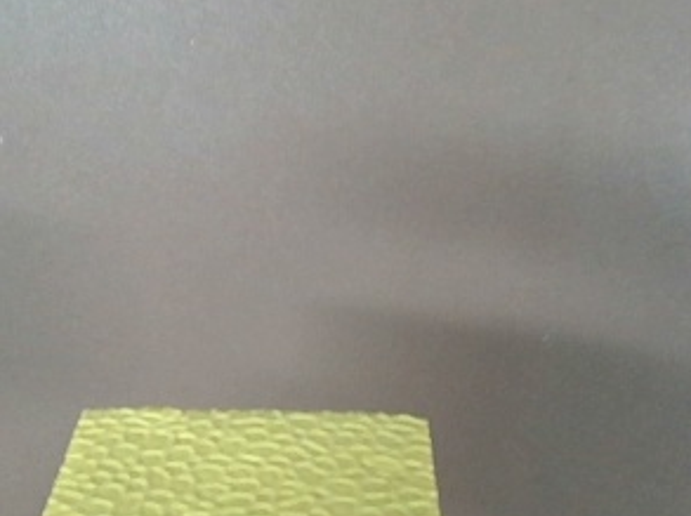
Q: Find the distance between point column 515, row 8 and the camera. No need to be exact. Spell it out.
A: Three hundred twenty-one millimetres.
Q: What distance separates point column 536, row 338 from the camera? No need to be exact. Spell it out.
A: Three hundred forty-one millimetres.
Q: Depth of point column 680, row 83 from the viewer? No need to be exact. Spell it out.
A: Three hundred twenty-five millimetres.
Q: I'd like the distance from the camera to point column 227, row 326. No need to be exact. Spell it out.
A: Three hundred forty-two millimetres.
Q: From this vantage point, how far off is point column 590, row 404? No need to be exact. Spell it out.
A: Three hundred forty-six millimetres.
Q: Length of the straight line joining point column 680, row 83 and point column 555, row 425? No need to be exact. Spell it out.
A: One hundred thirty-one millimetres.
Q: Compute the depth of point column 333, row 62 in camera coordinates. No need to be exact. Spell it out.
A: Three hundred twenty-four millimetres.
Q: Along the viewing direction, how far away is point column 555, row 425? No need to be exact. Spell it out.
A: Three hundred forty-seven millimetres.
